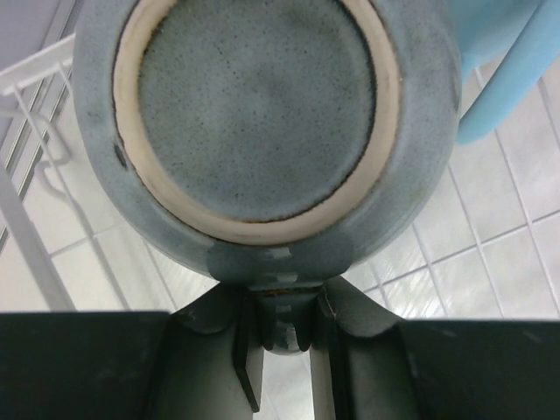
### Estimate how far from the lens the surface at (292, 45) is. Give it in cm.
6.6cm.

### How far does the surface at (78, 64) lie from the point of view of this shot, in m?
0.071m.

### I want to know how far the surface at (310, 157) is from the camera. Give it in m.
0.072m.

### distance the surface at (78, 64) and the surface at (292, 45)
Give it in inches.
1.8in.

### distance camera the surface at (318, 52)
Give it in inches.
2.6in.

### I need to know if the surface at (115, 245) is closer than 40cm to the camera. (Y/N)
Y.

